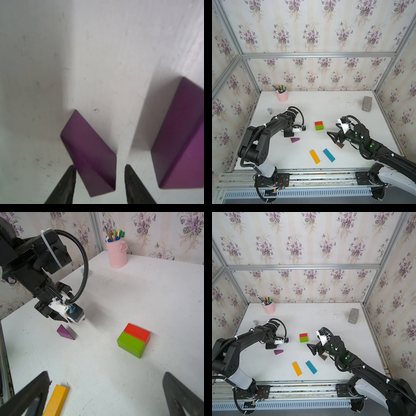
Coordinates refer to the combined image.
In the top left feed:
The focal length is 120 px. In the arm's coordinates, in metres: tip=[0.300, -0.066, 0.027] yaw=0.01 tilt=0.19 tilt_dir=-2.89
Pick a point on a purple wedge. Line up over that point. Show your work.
Purple wedge: at (90, 155)
Going straight down, the gripper lands at: (100, 170)
Error right in the picture ~ -0.007 m
Error up in the picture ~ 0.020 m
Picture right, in the arm's axes = (cos(yaw), sin(yaw)) = (cos(0.01), sin(0.01)) = (1.000, 0.010)
Picture up, in the arm's axes = (-sin(yaw), cos(yaw)) = (-0.010, 1.000)
Move = error right * picture right + error up * picture up = -0.007 * (1.000, 0.010) + 0.020 * (-0.010, 1.000) = (-0.007, 0.020) m
New position = tip + move = (0.300, -0.066) + (-0.007, 0.020) = (0.293, -0.046) m
Distance to move = sqrt((-0.007)**2 + 0.020**2) = 0.021 m
Lined up already (within 0.02 m)? 0.021 >= 0.02, so no
